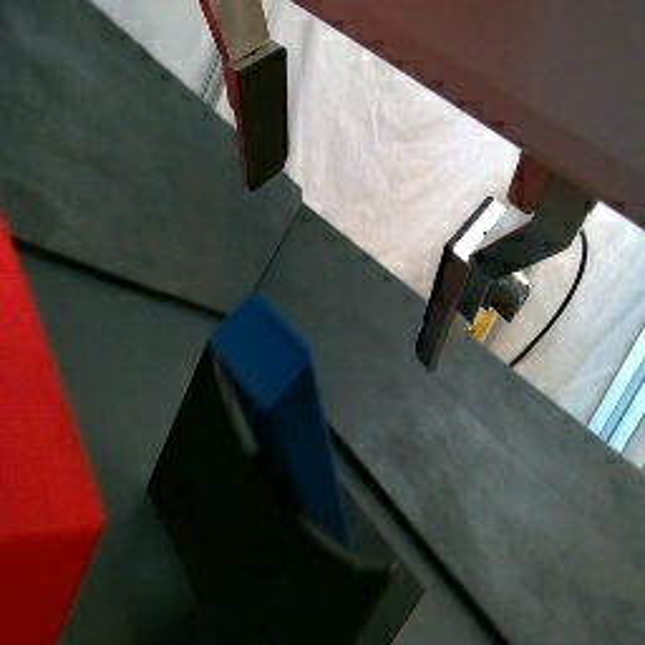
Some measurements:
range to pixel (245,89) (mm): 126
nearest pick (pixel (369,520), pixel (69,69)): pixel (369,520)
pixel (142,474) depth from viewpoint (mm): 216
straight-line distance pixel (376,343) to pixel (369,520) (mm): 245
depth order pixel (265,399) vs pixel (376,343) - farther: pixel (376,343)
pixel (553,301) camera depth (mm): 527
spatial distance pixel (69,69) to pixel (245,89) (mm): 332
